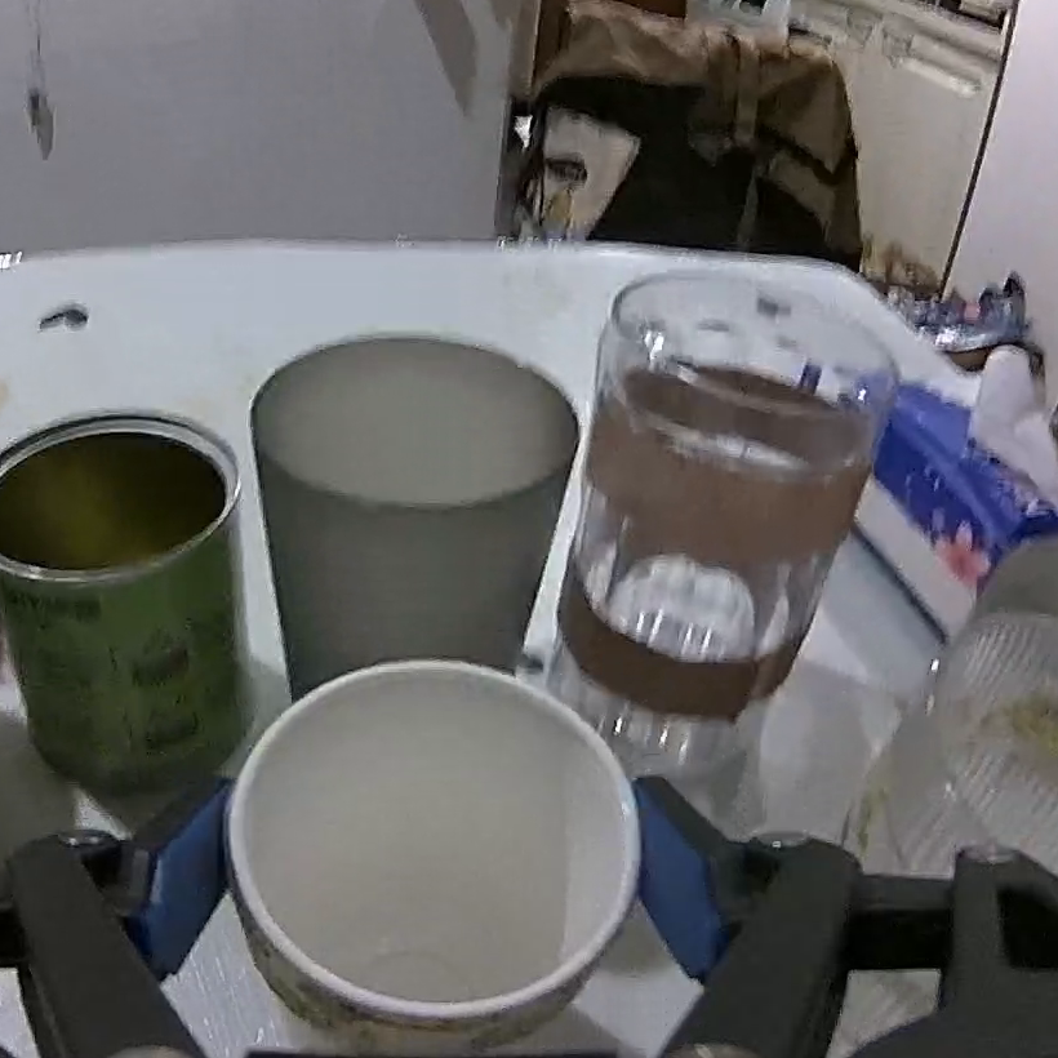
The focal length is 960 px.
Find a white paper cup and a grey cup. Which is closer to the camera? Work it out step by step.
White paper cup: pixel (434, 852), depth ~ 15.3 cm
Grey cup: pixel (408, 516), depth ~ 19.1 cm
Comparison: 15.3 < 19.1
Closer to the camera: white paper cup
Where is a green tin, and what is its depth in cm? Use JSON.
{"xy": [118, 594], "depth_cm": 21.6}
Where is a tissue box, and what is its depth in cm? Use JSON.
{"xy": [976, 490], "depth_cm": 31.1}
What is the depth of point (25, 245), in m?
1.098
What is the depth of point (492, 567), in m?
0.208
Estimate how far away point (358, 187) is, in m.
1.134
